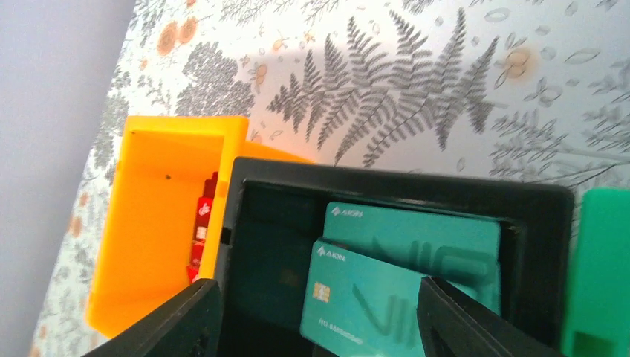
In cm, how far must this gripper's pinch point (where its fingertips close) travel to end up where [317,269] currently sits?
8.1

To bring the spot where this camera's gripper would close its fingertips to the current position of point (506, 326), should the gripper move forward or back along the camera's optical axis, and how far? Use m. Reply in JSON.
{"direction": "back", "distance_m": 0.033}

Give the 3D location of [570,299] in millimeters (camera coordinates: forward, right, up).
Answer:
(70, 57, -26)

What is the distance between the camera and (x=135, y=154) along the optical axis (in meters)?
0.213

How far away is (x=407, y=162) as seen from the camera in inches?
7.05

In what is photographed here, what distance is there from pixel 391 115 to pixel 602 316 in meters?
0.140

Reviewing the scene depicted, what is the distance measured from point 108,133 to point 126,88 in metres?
0.067

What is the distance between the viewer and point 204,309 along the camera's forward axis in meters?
0.081

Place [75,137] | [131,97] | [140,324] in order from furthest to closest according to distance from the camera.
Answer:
[75,137] → [131,97] → [140,324]

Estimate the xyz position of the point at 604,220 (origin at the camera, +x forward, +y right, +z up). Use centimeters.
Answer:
(6.9, 6.3, -0.9)

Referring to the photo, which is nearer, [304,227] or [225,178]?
[225,178]

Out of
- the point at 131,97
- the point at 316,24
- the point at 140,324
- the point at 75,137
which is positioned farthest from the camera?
the point at 75,137

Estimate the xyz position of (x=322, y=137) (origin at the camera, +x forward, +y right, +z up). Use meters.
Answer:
(0.216, 0.004, 0.030)

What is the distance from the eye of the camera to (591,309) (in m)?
0.068

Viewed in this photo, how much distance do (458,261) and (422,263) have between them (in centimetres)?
1.5

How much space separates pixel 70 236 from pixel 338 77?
0.452m

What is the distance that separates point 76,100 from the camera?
1.469ft

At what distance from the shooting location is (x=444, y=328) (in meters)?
0.076

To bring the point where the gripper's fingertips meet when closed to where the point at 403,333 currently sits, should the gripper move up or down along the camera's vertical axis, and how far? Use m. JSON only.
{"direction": "down", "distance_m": 0.036}

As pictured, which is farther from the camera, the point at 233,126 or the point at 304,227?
the point at 304,227

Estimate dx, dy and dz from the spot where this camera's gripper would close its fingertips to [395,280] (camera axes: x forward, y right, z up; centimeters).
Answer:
(5.4, 3.5, -1.2)

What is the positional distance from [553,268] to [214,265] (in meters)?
0.122

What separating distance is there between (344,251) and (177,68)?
286 millimetres

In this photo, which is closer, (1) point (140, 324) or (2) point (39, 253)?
(1) point (140, 324)

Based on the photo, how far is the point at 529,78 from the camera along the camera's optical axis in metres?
0.150

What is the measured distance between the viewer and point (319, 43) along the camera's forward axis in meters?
0.229

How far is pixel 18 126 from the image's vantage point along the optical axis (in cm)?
41.2
